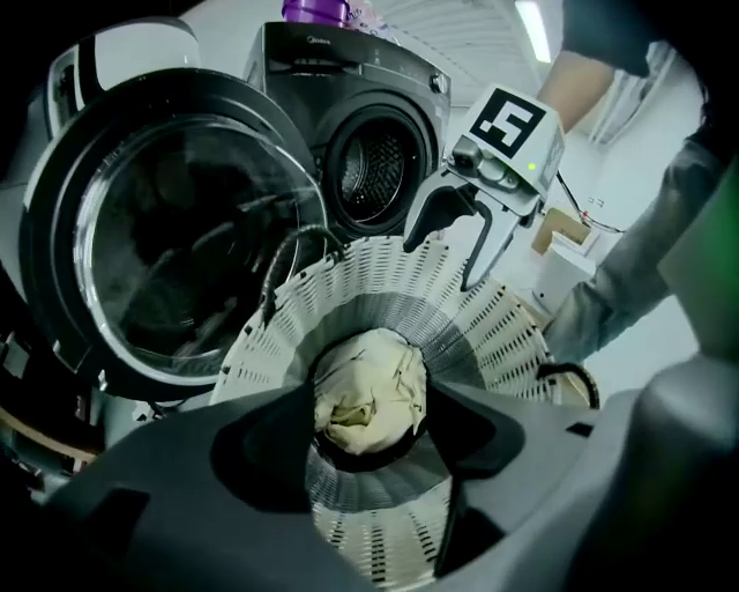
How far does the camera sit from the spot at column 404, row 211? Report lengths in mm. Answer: 571 mm
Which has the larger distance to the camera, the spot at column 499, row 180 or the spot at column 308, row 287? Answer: The spot at column 308, row 287
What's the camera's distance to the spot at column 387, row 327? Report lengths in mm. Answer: 465 mm
